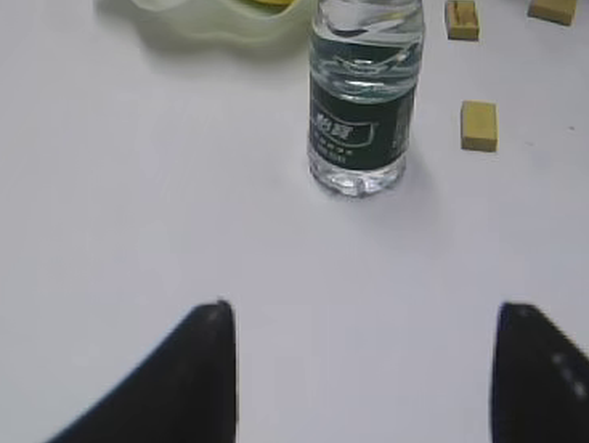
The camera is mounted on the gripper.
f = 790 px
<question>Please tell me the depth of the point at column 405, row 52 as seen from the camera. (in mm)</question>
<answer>376</answer>
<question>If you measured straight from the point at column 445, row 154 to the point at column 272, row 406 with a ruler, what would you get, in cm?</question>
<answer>18.9</answer>
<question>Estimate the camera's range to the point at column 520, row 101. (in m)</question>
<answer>0.506</answer>
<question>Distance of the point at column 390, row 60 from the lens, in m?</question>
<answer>0.376</answer>
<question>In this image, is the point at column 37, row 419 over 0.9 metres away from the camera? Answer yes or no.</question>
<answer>no</answer>
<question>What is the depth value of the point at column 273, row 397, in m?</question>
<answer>0.380</answer>
